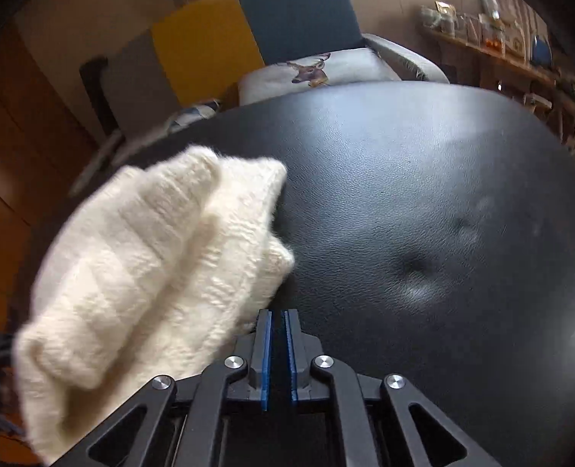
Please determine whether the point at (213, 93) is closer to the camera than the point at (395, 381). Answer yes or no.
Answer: no
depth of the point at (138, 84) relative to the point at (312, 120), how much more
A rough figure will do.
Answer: approx. 38 cm
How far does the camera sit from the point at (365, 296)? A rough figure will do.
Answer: approx. 16 cm
